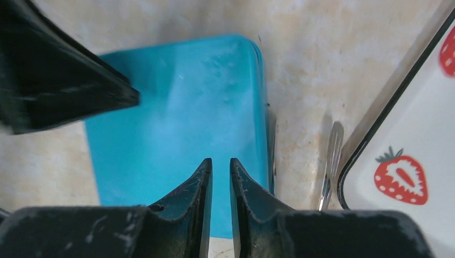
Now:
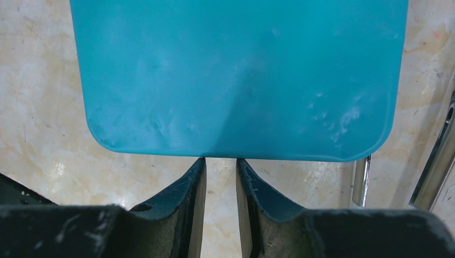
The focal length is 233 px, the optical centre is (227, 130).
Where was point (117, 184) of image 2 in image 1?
hidden
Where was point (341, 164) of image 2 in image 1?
hidden
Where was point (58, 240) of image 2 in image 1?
on the gripper
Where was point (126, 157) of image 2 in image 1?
hidden
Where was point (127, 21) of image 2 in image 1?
[120, 157]
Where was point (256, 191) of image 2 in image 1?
on the gripper
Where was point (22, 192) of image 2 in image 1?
hidden
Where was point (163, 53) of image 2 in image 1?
[142, 174]
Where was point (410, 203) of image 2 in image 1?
hidden
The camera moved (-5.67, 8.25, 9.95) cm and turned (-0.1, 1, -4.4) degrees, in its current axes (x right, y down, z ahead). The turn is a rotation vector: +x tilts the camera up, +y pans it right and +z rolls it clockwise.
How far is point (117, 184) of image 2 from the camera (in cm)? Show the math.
Match in image 1: hidden, so can't triangulate
Depth ≈ 23.2 cm
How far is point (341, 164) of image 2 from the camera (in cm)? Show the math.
Match in image 1: hidden, so can't triangulate
Depth ≈ 18.7 cm
